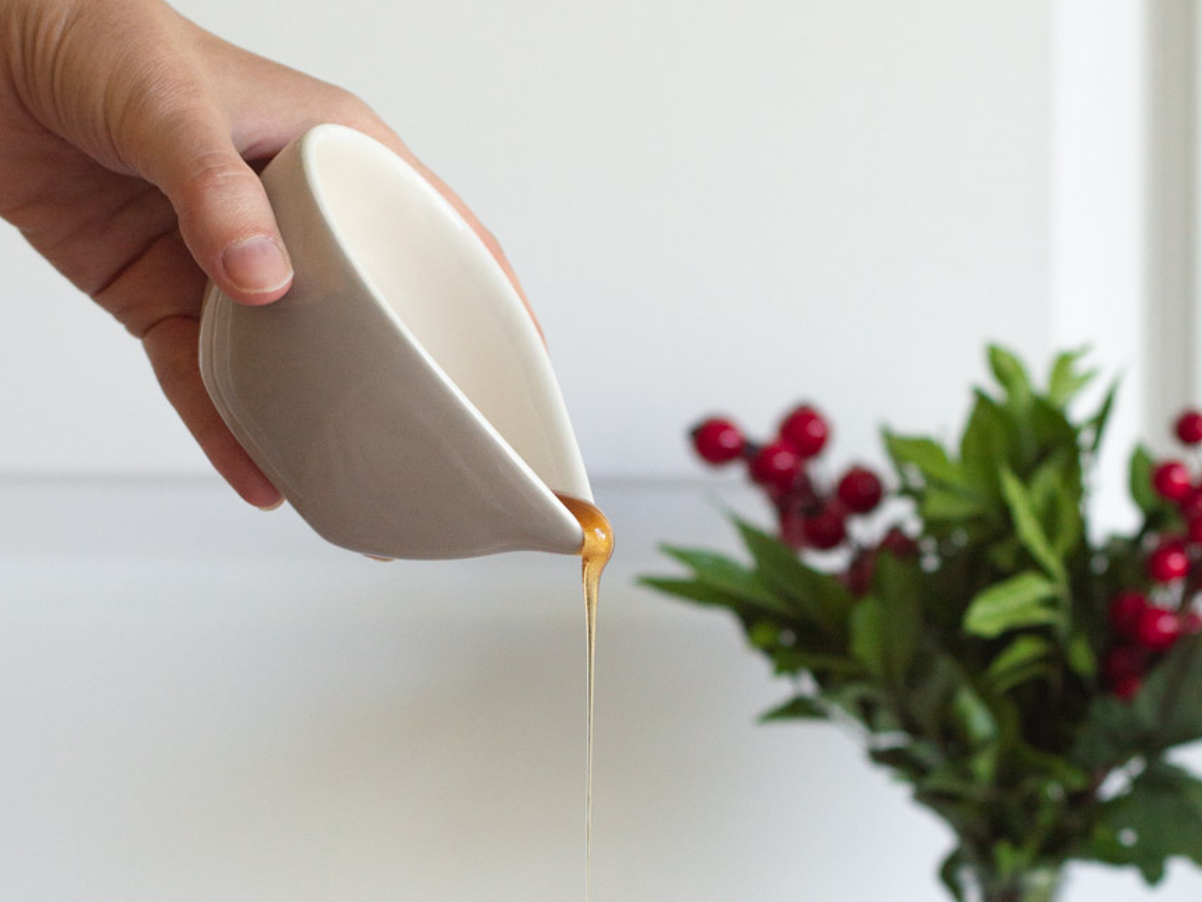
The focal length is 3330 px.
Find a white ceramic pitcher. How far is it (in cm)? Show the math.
Pixel: (392, 368)
Opposite edges: (277, 160), (491, 550)
Size in pixels = √((491 - 277)² + (550 - 160)²) = 445 px
Physical size ≈ 10.5 cm
Depth = focal length × physical size / size in pixels = 3330 × 10.5 / 445 = 78.6 cm
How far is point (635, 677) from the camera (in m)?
1.257
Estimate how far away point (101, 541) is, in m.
1.255
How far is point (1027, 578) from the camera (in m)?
1.031
